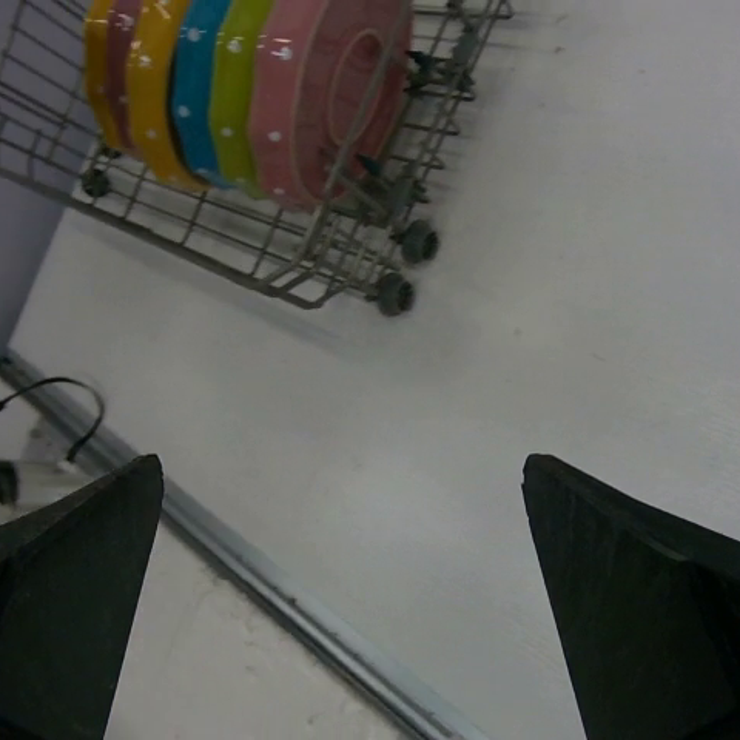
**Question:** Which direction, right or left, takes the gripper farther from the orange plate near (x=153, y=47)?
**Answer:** right

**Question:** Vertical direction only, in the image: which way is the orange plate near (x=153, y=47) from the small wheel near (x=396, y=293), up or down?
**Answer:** up

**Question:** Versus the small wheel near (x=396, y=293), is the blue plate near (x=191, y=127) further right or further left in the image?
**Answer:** left

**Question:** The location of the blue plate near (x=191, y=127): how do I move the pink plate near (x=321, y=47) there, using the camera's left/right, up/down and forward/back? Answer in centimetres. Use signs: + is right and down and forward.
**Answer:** (-9.5, +2.4, +6.2)

